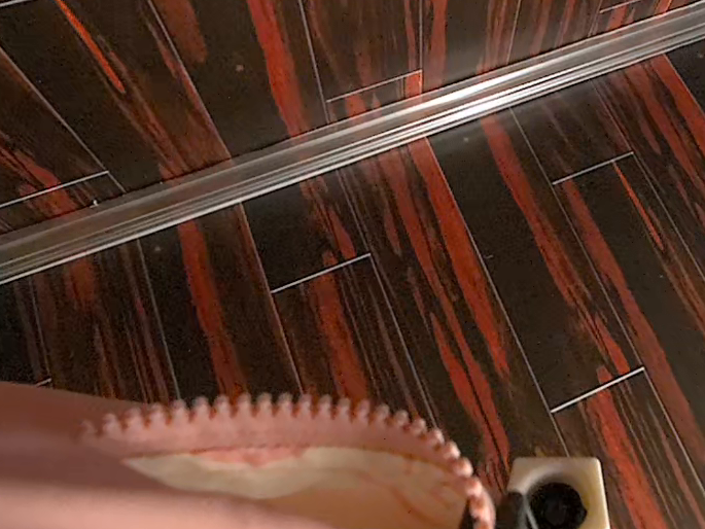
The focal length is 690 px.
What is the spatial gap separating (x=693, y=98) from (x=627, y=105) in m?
0.086

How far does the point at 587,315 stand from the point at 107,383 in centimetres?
49.3

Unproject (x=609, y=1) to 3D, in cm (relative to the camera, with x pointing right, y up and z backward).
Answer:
(30.0, 28.4, -75.8)

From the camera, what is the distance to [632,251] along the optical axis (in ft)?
2.409

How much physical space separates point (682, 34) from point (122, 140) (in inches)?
26.10

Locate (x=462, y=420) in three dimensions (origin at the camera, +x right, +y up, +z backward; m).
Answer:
(0.117, -0.148, -0.693)

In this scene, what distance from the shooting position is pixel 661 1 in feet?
2.597

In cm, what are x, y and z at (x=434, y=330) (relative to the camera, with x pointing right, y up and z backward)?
(9.4, -6.6, -73.0)

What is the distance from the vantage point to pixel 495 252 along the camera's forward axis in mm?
755

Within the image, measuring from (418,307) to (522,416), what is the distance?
15.3cm

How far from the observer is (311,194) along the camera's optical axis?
2.645 ft

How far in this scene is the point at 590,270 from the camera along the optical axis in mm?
733

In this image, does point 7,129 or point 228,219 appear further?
point 228,219

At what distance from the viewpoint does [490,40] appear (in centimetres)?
75.3

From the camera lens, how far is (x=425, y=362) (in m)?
0.719

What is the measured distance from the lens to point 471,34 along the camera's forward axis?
734 mm

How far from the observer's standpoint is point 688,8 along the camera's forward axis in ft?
2.683

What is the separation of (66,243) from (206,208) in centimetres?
14.0

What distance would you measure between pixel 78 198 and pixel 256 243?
0.176 metres
